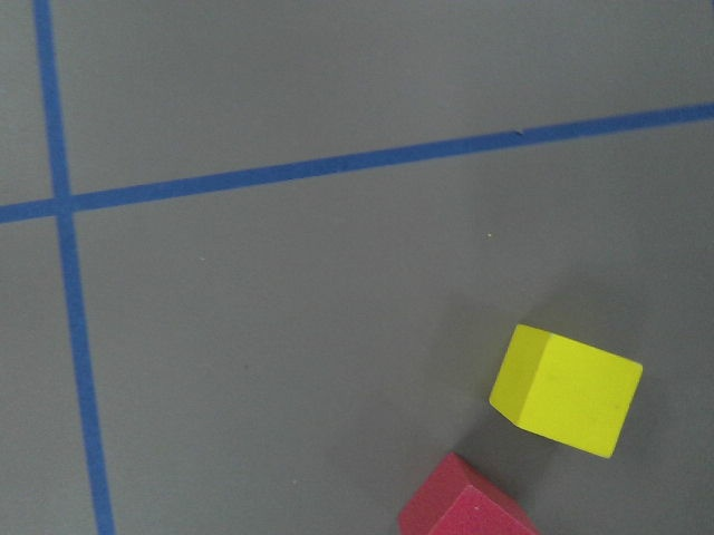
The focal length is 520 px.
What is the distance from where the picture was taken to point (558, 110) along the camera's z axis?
308 millimetres

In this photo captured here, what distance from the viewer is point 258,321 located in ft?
0.991

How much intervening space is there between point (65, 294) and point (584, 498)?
12.83 inches

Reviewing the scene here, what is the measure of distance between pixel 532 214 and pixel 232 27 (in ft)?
0.685

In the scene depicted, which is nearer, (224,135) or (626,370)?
(626,370)

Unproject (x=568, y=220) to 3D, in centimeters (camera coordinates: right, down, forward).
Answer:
(12.5, -2.9, 30.7)

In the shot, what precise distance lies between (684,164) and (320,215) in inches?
8.65

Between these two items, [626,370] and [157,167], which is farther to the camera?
[157,167]

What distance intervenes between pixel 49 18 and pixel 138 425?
0.245 m

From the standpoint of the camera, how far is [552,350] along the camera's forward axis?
0.831 feet

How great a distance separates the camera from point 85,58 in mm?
303

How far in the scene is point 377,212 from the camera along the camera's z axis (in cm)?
30.5

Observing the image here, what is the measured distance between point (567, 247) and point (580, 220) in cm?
1.8

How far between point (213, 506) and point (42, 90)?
26.2 centimetres

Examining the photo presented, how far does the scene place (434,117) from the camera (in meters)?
0.306

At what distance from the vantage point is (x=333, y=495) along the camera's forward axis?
11.85 inches

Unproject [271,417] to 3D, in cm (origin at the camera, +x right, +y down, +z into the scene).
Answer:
(-5.0, 8.6, 30.1)

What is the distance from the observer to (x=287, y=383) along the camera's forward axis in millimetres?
302

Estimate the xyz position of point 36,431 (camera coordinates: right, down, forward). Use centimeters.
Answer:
(-18.5, 9.4, 29.8)

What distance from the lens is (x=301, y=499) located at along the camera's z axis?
301 mm
